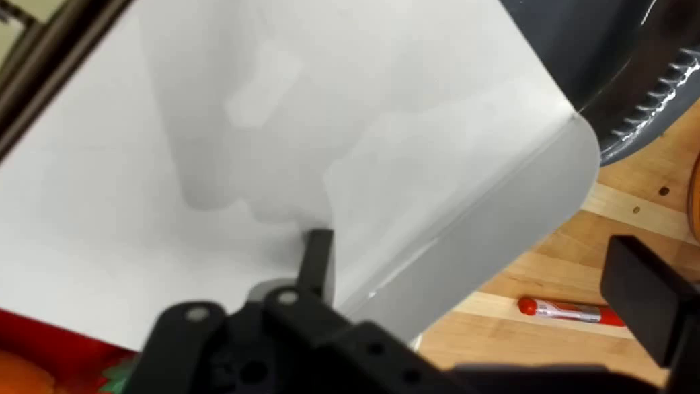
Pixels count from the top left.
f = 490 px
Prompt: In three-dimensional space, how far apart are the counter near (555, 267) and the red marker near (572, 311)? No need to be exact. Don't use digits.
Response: fifty-seven millimetres

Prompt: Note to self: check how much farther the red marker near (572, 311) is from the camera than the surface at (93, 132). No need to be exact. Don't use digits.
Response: three hundred thirty-eight millimetres

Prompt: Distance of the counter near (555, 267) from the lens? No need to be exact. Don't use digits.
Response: four hundred thirty-four millimetres

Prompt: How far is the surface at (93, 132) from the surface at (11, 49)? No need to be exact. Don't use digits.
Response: twenty-three millimetres

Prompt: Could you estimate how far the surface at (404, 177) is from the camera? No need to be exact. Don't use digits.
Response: one hundred fifty-six millimetres

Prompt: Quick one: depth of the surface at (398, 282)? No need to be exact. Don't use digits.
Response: one hundred eighty-five millimetres

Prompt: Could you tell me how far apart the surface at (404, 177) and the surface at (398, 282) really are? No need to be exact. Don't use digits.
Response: forty-eight millimetres

